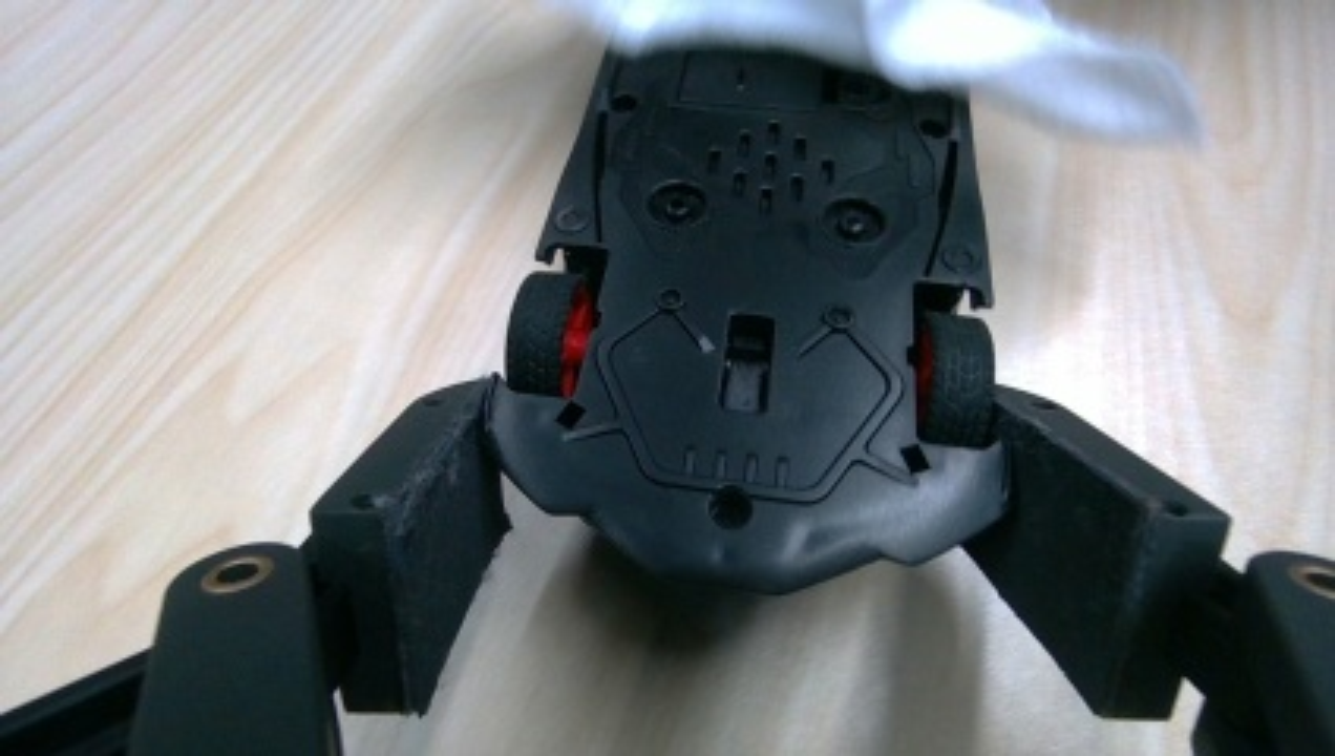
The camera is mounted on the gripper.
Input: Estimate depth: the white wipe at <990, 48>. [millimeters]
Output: It's 96 mm away.
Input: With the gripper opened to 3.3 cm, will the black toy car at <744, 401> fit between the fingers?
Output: No.
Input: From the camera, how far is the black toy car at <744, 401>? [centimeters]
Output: Depth: 8.0 cm.
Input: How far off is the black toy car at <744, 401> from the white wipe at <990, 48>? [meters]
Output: Just about 0.063 m.
